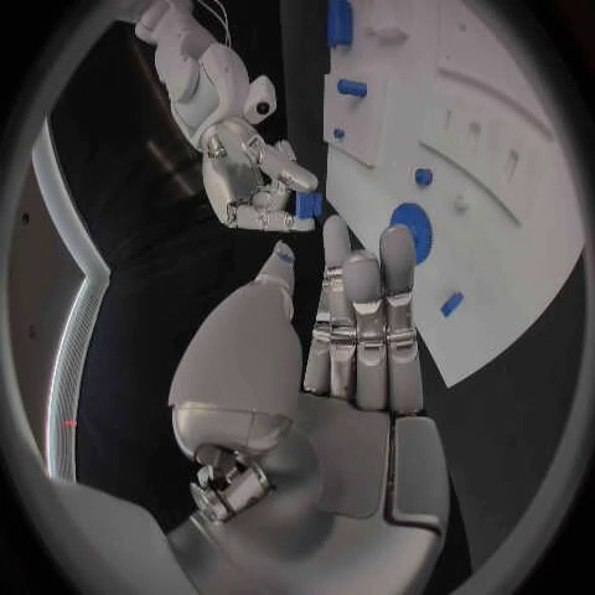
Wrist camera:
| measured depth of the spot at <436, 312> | 0.153 m. |
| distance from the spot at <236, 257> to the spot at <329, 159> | 0.777 m. |
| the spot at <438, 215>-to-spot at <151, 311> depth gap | 0.637 m. |
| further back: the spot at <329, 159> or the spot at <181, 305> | The spot at <181, 305>. |
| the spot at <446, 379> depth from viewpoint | 0.142 m. |
